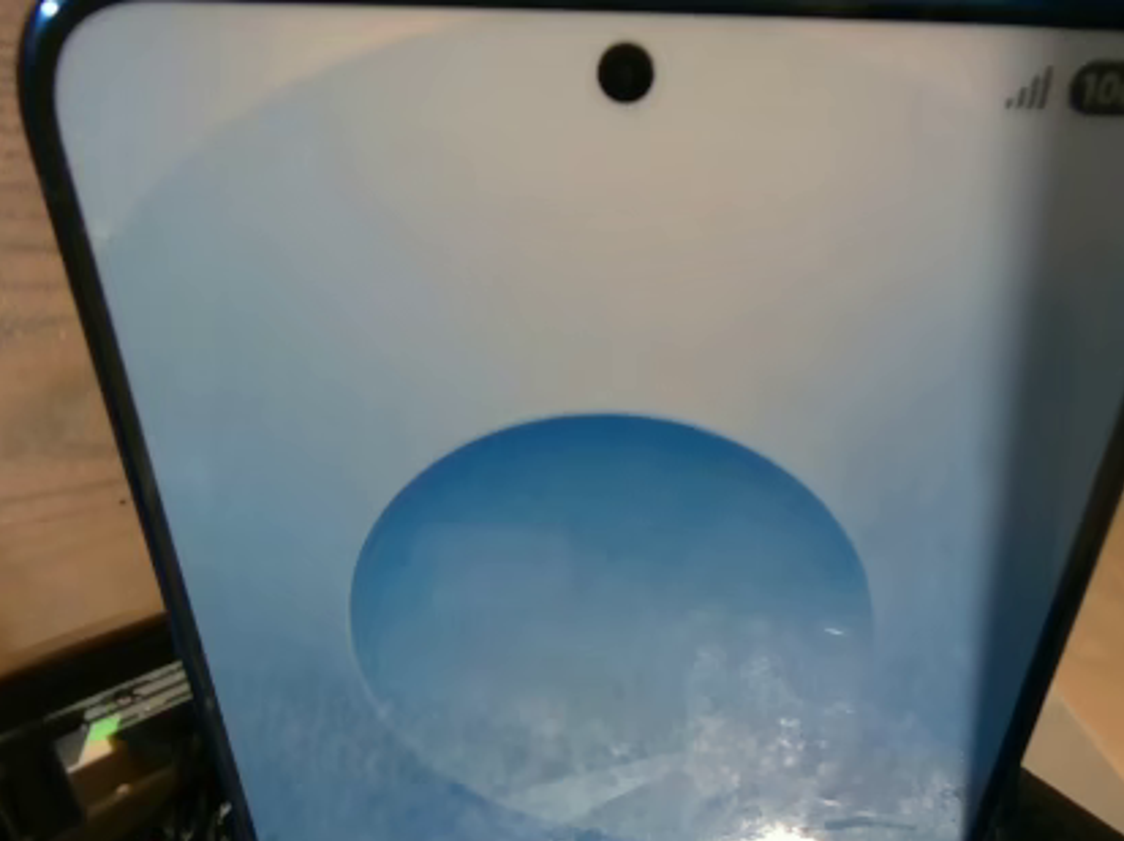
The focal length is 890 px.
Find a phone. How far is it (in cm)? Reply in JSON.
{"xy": [635, 314], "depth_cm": 6.5}
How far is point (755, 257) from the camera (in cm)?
6.3
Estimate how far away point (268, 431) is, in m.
0.07
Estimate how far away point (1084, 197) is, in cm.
6.0
